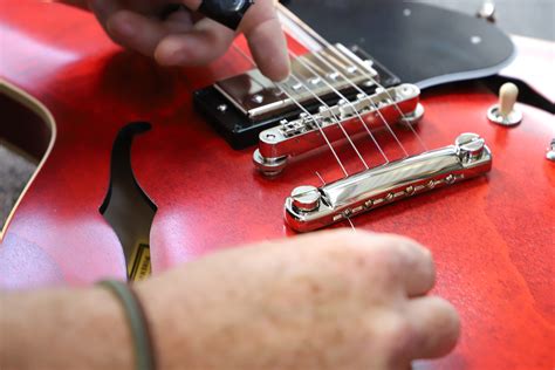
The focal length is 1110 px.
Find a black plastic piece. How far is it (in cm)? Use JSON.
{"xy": [252, 129], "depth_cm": 53.4}
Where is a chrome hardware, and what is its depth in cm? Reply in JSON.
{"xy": [388, 183], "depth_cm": 48.7}
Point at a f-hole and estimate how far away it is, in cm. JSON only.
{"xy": [129, 205], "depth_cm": 52.6}
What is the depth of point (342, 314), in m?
0.38
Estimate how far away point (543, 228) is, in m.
0.48
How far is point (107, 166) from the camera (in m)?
0.53
